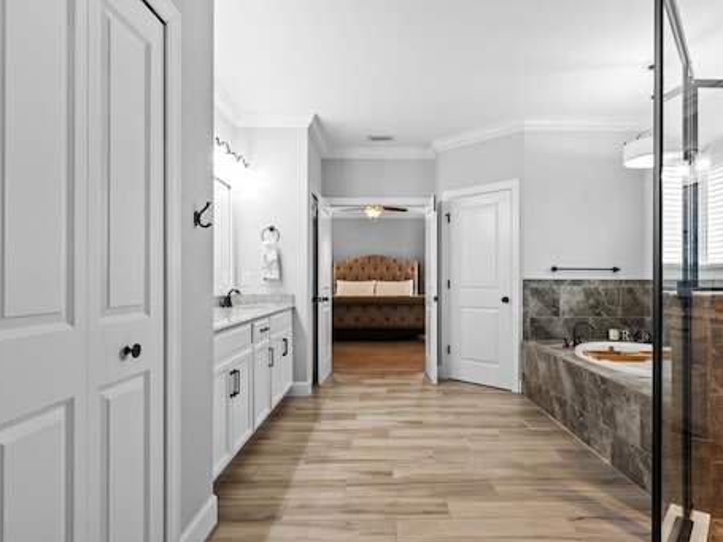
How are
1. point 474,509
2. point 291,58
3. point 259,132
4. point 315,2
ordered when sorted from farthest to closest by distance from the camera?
point 259,132 → point 291,58 → point 315,2 → point 474,509

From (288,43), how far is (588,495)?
2989mm

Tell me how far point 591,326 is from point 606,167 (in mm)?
1468

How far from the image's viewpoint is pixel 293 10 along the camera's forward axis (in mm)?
2783

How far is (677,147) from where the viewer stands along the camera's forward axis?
1.63 metres

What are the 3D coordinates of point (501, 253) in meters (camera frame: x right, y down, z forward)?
(1.32, -0.16, 4.80)

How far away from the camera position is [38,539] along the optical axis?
1.12 meters

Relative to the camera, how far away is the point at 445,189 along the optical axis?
5308mm

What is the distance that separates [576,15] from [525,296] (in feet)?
8.17

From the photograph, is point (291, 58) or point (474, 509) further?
point (291, 58)

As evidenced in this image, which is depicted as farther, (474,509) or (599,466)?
(599,466)

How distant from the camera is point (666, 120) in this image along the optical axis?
1600 mm

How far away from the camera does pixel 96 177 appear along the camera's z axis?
1.32 meters

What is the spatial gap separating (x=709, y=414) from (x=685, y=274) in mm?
483

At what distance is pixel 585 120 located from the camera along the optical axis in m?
4.57

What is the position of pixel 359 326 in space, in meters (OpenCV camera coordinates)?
(-0.01, 0.90, 8.39)

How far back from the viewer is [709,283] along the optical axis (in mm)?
1644

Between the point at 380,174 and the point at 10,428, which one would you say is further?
the point at 380,174

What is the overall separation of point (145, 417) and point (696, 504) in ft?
5.98

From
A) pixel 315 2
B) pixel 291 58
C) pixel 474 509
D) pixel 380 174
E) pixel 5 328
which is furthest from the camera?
pixel 380 174

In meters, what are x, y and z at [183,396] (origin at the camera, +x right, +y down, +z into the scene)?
(-0.62, 0.44, 1.84)

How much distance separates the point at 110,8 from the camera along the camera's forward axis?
54.9 inches

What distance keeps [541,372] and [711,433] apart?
2.35m
